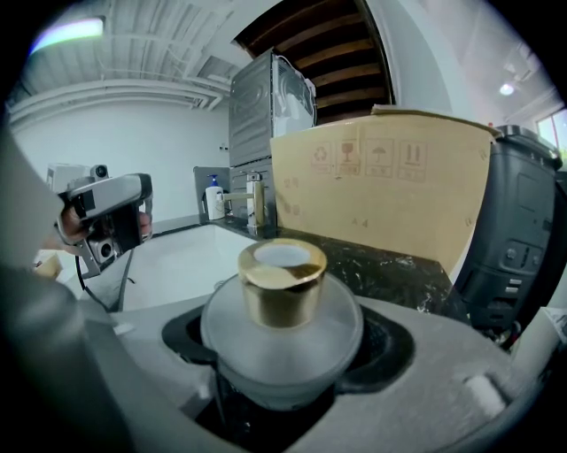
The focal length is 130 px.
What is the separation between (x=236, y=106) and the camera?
0.78m

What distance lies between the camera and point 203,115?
1737mm

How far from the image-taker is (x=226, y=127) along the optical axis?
6.991ft

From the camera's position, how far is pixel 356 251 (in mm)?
255

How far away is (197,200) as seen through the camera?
1848 mm

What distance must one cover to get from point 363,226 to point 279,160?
0.918ft

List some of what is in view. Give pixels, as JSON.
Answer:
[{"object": "gold cap", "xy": [281, 280]}, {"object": "black appliance", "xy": [517, 257]}, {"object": "small round frosted bottle", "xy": [281, 326]}]

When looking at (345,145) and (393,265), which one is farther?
(345,145)

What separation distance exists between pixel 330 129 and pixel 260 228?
330 millimetres

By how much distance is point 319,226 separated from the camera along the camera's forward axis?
13.60 inches

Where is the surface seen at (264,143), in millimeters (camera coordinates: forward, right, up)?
(726, -125, 495)

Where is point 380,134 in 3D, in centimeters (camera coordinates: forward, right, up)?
(17.8, 16.8, 16.2)

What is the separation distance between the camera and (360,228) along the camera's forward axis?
0.27 metres

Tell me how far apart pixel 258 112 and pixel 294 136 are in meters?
0.66

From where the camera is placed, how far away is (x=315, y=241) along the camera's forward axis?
1.061 feet

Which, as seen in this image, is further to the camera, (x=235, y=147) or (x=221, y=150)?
(x=221, y=150)

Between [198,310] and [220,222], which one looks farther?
[220,222]

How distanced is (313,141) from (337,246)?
0.24 m
